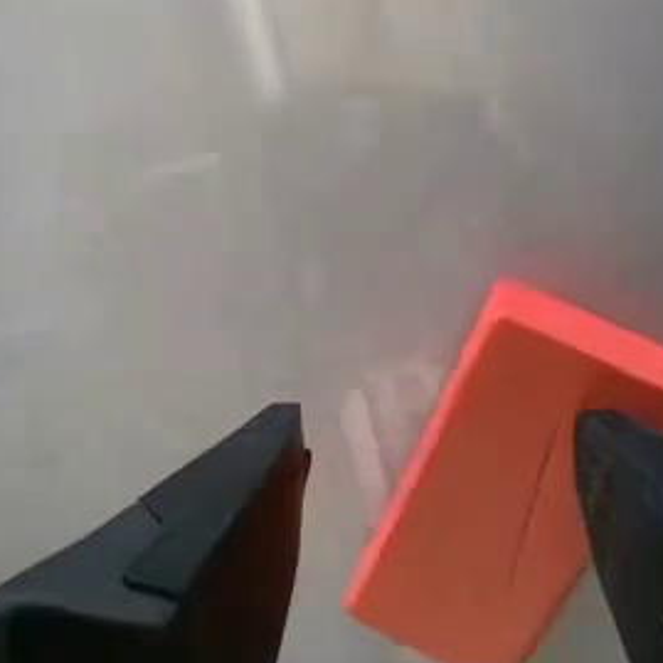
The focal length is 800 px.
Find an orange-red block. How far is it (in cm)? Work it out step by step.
Pixel: (474, 558)
Edges: (436, 660), (606, 320)
Size in pixels = sqrt((606 - 436)^2 + (660 - 320)^2) = 380 px
True size: about 5.3 cm
Distance from the camera = focal length * true size / size in pixels = 800 * 5.3 / 380 = 11.2 cm
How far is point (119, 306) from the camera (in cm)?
14.0
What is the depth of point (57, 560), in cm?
6.5
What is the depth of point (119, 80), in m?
0.12
